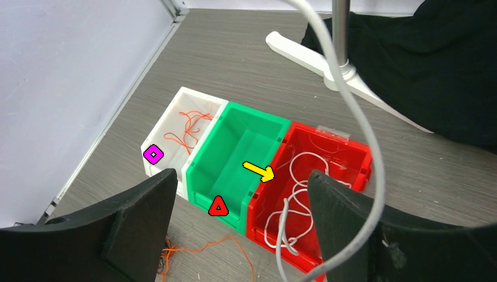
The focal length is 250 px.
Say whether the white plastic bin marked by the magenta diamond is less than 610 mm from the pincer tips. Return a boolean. True
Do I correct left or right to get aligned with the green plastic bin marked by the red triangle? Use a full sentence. To center on the green plastic bin marked by the red triangle, the arm must translate left.
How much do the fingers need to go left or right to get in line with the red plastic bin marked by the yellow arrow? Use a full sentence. Relative to the jaws, the side-to-side position of the red plastic bin marked by the yellow arrow is 39 mm right.
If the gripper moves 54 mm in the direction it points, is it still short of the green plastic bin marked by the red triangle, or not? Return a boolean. True
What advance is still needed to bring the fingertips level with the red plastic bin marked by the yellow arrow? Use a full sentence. Ignoring sideways offset, the red plastic bin marked by the yellow arrow is ahead of the fingertips along the gripper's pointing direction by 111 mm.
